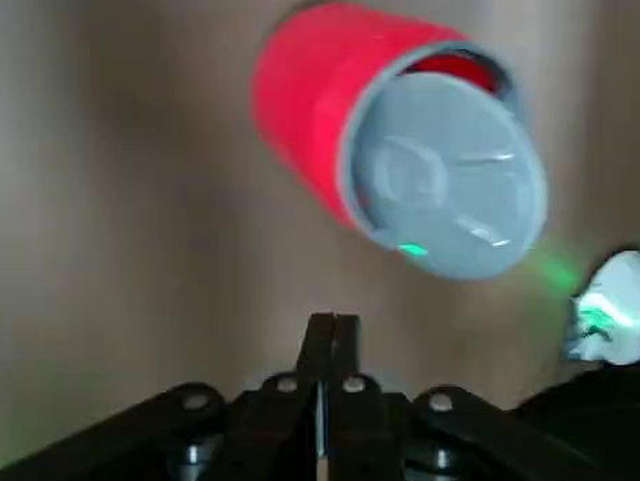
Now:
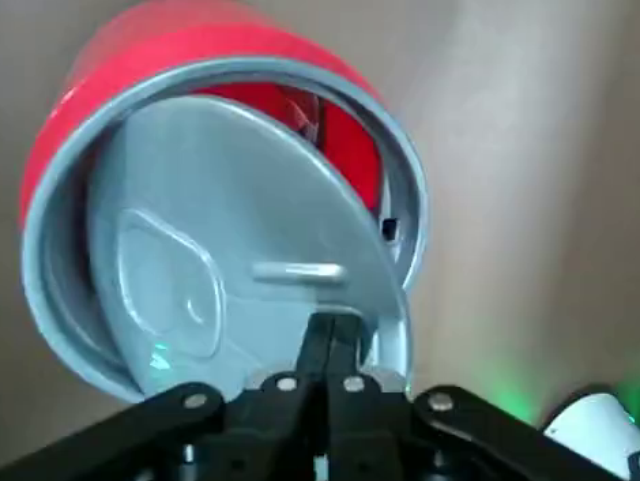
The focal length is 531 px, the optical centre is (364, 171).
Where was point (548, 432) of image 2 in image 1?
[591, 286]
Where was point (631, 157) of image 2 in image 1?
[625, 59]
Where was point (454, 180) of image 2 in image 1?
hidden
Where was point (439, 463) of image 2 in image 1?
on the gripper
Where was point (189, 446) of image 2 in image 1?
on the gripper
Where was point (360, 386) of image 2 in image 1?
on the gripper
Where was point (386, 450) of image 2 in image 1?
on the gripper
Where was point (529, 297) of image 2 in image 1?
[564, 183]
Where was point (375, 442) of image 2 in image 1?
on the gripper
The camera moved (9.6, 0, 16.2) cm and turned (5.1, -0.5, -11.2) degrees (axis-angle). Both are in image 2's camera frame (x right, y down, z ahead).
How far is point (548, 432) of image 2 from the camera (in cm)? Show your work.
Same point in image 1: (591, 286)
Lens distortion: small
Without the rotation = (591, 286) rotated by (-5.1, 0.5, 11.2) degrees = (571, 381)
Parallax in y = 381 - 432 = -51 px
Pixels from centre = 381 - 171 = 210 px
Depth = (focal length × move down - pixels from centre × move ahead) / parallax = (531 × 0 - 210 × 16.2) / (-51) = (0 - 3402) / (-51) = -3402 / (-51) = 66.7 cm
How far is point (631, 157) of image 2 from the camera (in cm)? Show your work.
Same point in image 1: (625, 59)
Lens distortion: small
Without the rotation = (625, 59) rotated by (-5.1, 0.5, 11.2) degrees = (640, 160)
Parallax in x = 640 - 631 = 9 px, too small to triangulate
Estimated depth ≈ 57.6 cm
